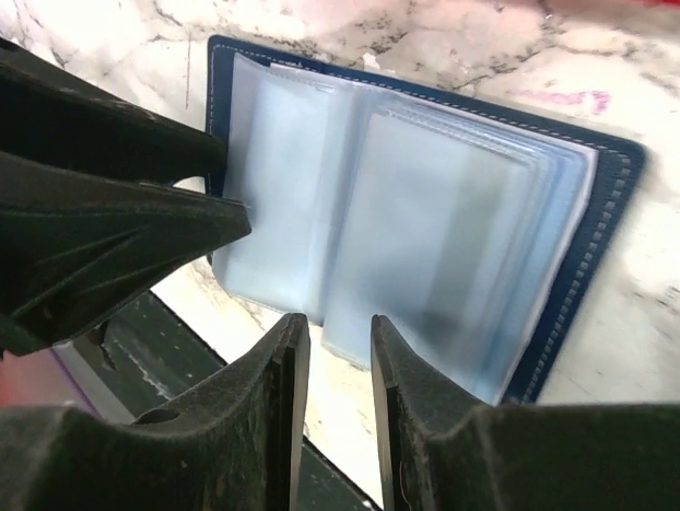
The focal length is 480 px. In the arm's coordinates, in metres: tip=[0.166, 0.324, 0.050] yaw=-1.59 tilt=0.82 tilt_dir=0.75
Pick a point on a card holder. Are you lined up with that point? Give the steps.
Card holder: at (443, 197)
Where the gripper would land if lowered straight down: (381, 301)
Offset right in the image ≈ 0.022 m
Offset up in the image ≈ 0.039 m
Image right, in the arm's axes = (cos(yaw), sin(yaw)) = (cos(-1.59), sin(-1.59)) = (-0.019, -1.000)
Image up, in the arm's axes = (-sin(yaw), cos(yaw)) = (1.000, -0.019)
Move = offset right * image right + offset up * image up = 0.022 * (-0.019, -1.000) + 0.039 * (1.000, -0.019) = (0.039, -0.023) m
Target = tip + move = (0.166, 0.324) + (0.039, -0.023) = (0.205, 0.301) m
Distance to move = sqrt(0.039^2 + (-0.023)^2) = 0.045 m
Lined up (within 0.02 m)? 0.045 >= 0.02, so no
